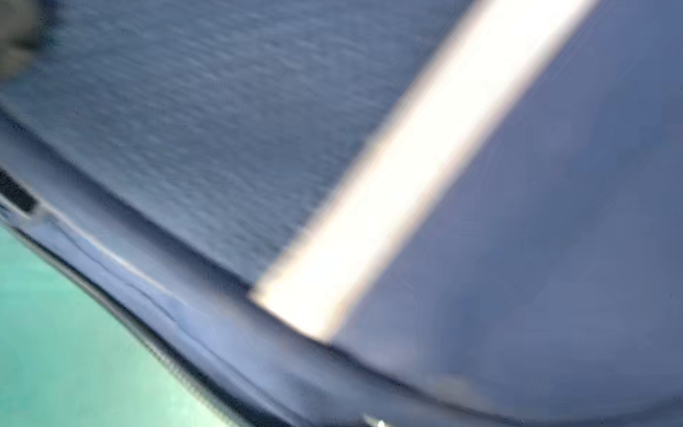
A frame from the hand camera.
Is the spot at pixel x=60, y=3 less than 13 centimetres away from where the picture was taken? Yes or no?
yes
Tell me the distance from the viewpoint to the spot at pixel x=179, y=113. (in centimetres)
5.9 centimetres
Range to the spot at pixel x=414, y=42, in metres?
0.052 metres
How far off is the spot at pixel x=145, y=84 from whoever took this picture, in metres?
0.059 metres
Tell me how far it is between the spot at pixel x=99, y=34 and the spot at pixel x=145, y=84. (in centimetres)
0.7 centimetres
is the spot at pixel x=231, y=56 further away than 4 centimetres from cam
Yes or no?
yes
